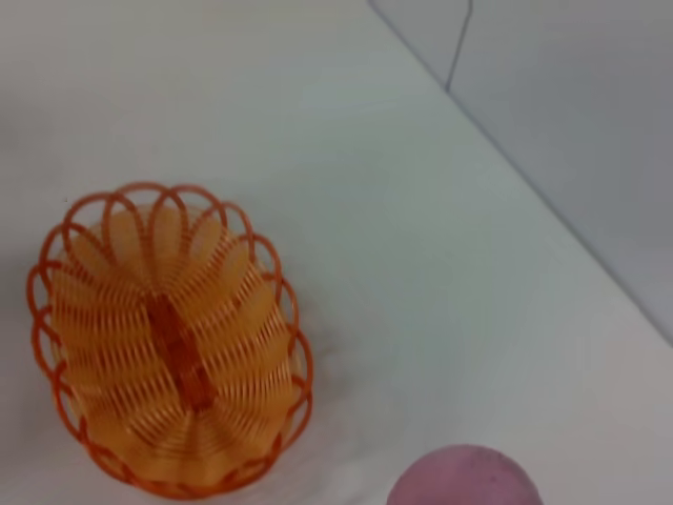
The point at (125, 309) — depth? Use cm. 35.3 centimetres
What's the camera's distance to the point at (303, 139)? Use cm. 45.9 centimetres
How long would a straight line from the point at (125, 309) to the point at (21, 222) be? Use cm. 9.6 centimetres
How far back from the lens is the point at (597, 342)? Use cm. 38.9 centimetres
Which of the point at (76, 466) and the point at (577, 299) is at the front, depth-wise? the point at (76, 466)
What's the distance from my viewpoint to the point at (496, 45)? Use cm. 43.8 centimetres
